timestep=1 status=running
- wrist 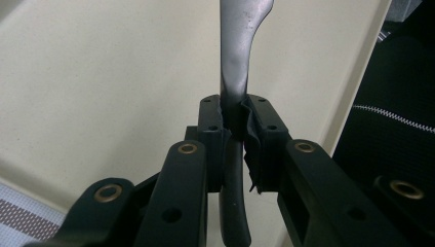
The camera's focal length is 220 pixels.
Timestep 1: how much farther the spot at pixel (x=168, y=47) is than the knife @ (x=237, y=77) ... 7.9 centimeters.
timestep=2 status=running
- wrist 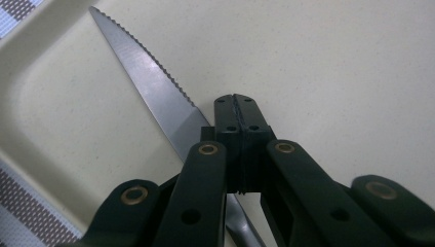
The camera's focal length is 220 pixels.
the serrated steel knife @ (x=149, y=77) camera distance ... 11.4 centimeters.
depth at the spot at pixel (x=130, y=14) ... 11.6 centimeters.
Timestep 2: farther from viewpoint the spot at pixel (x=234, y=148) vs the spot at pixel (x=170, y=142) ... The spot at pixel (x=170, y=142).
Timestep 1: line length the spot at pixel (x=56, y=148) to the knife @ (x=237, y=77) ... 12.9 centimeters.
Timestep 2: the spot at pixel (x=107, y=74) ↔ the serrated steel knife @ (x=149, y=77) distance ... 2.1 centimeters.
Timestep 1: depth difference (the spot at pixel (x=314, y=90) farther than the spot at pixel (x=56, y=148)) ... 6.8 centimeters.
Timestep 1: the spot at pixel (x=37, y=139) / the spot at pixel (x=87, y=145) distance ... 3.0 centimeters.
